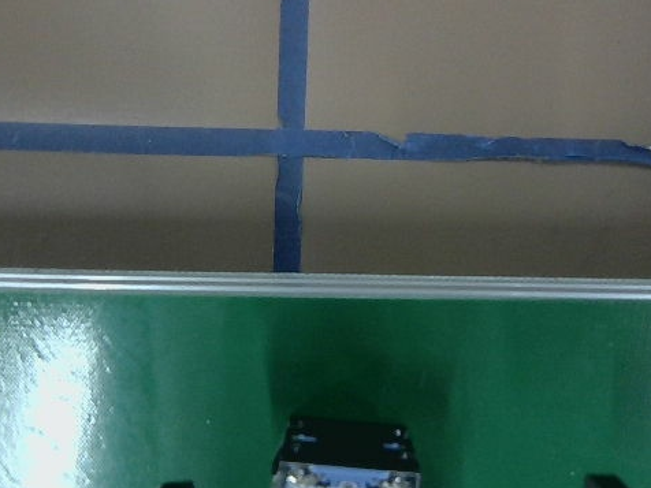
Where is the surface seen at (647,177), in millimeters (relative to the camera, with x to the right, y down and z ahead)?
(118, -25, 232)

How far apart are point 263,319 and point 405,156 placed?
0.311ft

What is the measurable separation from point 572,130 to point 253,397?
0.149 meters

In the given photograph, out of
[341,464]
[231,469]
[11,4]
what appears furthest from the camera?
[11,4]

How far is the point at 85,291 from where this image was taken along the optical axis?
0.169 metres

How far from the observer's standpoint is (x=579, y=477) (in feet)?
0.563

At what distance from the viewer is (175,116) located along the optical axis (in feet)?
0.767

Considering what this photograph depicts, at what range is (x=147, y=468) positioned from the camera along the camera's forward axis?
0.174 metres

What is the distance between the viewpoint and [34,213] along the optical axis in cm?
23.8

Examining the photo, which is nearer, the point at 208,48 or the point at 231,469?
the point at 231,469

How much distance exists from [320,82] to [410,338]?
0.352ft

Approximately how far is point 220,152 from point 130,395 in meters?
0.099

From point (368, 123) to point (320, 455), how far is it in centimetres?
12.5

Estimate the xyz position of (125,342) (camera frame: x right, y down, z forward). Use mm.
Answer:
(-53, 26, 170)

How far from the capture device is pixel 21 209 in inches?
9.38

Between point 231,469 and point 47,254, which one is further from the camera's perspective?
point 47,254

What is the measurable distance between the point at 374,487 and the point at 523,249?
0.121 meters

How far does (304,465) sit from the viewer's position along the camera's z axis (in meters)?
0.149

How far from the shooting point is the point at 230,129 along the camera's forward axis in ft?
0.767

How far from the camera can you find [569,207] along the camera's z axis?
234mm

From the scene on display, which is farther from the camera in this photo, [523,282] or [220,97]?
[220,97]

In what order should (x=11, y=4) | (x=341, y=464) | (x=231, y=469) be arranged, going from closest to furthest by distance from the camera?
(x=341, y=464) < (x=231, y=469) < (x=11, y=4)

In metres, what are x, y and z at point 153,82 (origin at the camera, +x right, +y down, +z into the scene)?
(-0.062, -0.058, 0.233)
